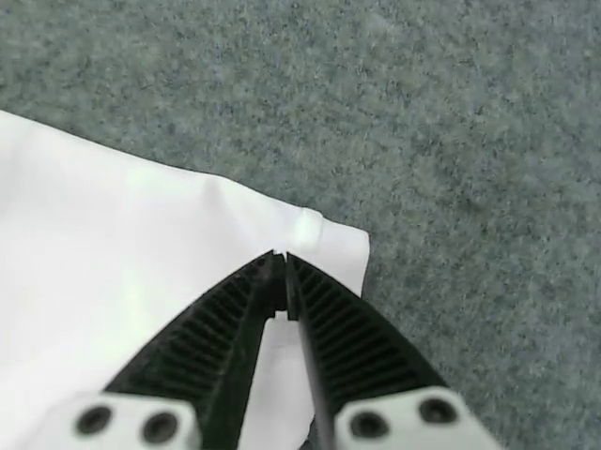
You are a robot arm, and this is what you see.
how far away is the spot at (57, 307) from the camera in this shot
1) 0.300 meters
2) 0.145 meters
2)
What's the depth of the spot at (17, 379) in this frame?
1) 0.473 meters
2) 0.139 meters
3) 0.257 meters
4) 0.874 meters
2)
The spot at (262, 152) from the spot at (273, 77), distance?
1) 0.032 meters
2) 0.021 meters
1)
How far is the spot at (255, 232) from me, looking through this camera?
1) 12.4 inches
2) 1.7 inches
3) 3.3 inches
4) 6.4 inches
4)
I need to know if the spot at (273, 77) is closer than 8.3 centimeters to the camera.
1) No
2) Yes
1)
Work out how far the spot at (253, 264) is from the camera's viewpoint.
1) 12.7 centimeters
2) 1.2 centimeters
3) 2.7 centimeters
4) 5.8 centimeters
1)
